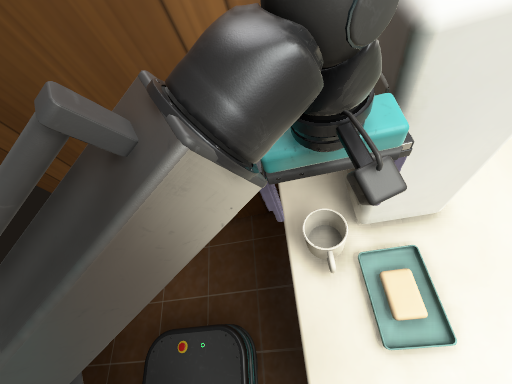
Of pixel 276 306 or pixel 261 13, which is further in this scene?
pixel 276 306

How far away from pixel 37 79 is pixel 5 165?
856mm

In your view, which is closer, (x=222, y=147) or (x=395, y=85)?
(x=222, y=147)

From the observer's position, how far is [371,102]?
0.178 meters

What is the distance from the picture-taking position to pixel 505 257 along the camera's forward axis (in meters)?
0.480

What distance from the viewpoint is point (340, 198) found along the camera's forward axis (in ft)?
2.036

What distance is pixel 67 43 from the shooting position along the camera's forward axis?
2.084ft

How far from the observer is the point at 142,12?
1.934ft

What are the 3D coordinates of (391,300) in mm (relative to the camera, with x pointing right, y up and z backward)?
(259, -208, -471)

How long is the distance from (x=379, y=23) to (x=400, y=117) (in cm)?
10.7

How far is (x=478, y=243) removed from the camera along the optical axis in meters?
0.502

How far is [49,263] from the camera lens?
143 millimetres

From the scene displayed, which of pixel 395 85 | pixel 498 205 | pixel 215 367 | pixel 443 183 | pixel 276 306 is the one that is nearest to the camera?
pixel 395 85

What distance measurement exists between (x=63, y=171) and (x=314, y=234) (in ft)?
3.664

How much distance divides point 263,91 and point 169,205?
0.075 metres

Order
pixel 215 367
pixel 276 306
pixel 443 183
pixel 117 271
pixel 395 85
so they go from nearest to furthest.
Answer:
pixel 117 271 → pixel 395 85 → pixel 443 183 → pixel 215 367 → pixel 276 306

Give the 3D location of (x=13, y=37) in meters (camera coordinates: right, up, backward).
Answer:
(-0.604, 0.385, -0.613)

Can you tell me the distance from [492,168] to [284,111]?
26.89 inches

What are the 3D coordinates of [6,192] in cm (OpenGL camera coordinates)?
(-11.4, 0.0, -11.2)

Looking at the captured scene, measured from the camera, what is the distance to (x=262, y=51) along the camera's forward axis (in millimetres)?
113

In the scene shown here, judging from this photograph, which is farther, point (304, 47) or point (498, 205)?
point (498, 205)

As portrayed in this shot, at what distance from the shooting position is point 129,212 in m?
0.120

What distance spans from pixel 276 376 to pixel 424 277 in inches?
40.84
